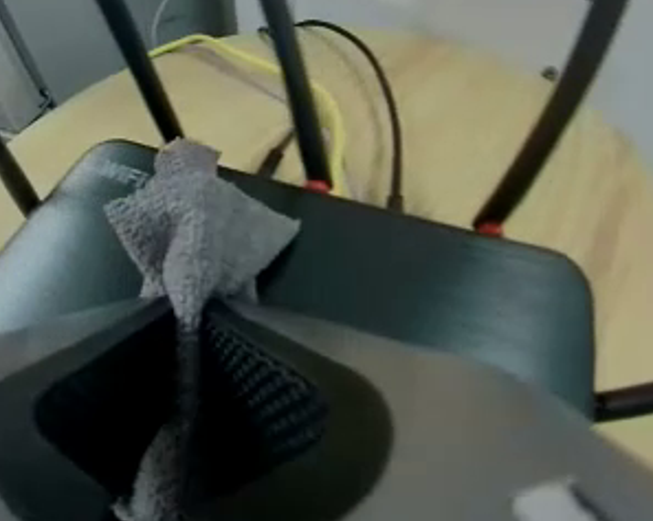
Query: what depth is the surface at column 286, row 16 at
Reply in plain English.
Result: It's 94 mm away.
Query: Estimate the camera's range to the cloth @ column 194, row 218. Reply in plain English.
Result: Roughly 103 mm.
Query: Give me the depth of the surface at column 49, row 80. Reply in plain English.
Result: Around 226 mm.
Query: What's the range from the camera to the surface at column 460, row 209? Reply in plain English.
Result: About 208 mm from the camera.
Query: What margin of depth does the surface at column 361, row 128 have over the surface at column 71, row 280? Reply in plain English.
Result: By about 118 mm.
